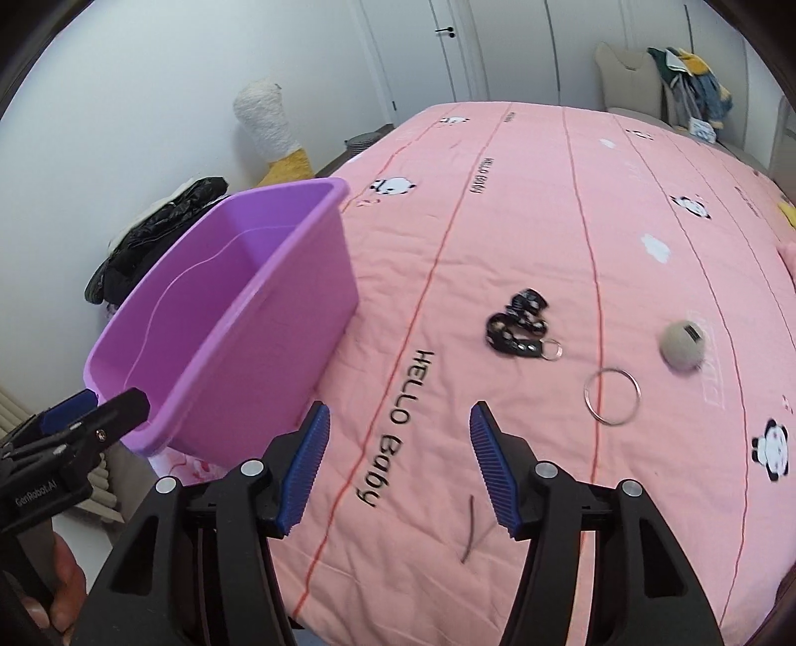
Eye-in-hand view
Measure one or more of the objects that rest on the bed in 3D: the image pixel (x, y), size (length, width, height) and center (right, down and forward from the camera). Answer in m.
- black beaded keychain: [525, 308]; [0.096, 0.070, 0.036]; [0.153, -0.001, 0.346] m

